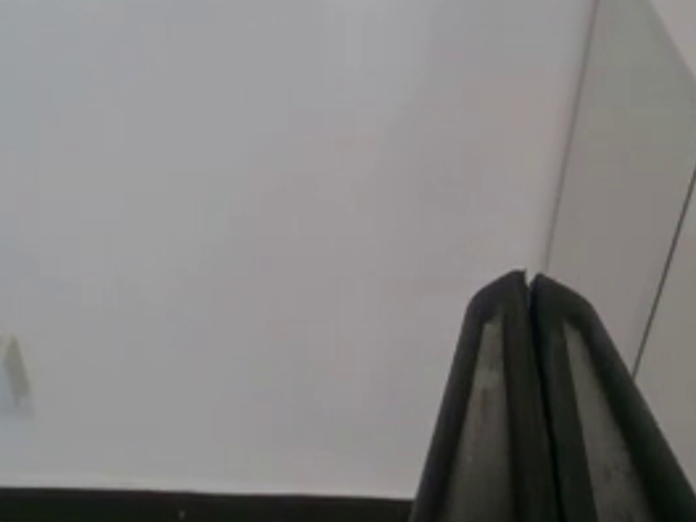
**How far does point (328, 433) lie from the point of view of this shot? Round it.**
From the viewpoint of this photo, point (328, 433) is 1.04 metres away.

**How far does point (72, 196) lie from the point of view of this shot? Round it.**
From the viewpoint of this photo, point (72, 196) is 0.86 metres away.

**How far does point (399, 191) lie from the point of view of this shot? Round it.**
From the viewpoint of this photo, point (399, 191) is 0.84 metres away.

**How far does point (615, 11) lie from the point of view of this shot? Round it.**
From the viewpoint of this photo, point (615, 11) is 0.65 metres away.

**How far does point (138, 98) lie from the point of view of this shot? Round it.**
From the viewpoint of this photo, point (138, 98) is 0.80 metres away.

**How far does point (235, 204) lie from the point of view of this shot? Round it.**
From the viewpoint of this photo, point (235, 204) is 0.86 metres away.

